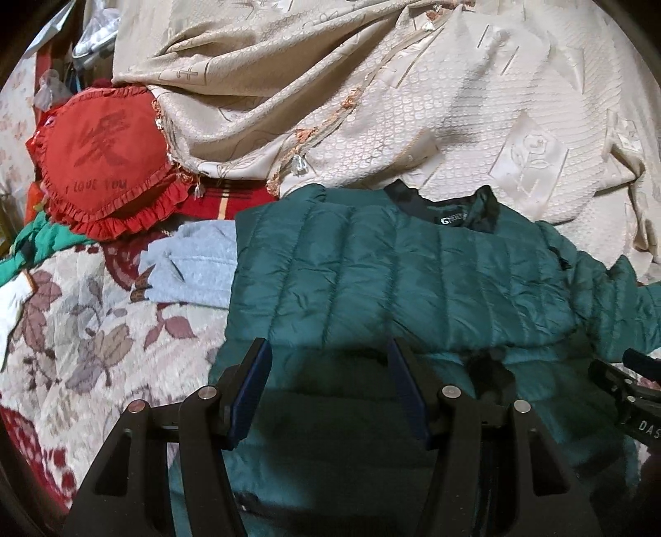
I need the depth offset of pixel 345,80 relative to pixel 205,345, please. About 0.104 m.
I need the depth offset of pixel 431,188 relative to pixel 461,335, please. About 0.149 m.
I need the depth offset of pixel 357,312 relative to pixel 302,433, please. About 0.064 m.
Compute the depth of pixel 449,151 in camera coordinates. About 0.331 m.
